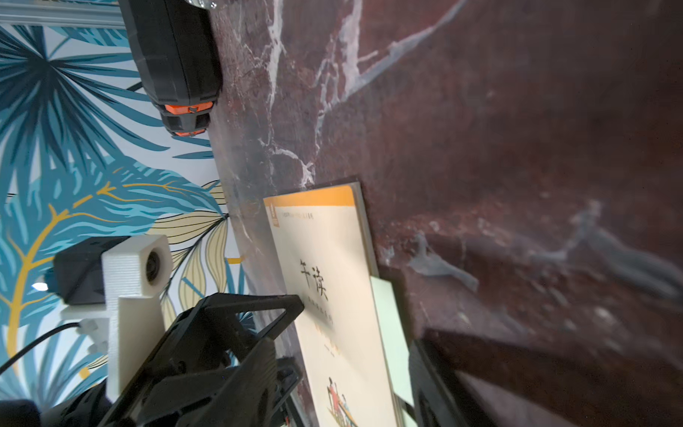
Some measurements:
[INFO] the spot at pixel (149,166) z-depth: 0.610m.
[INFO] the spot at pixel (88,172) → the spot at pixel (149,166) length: 0.112m.
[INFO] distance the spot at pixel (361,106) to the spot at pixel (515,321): 0.077m.
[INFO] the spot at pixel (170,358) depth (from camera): 0.165m.
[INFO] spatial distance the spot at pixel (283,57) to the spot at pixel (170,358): 0.187m.
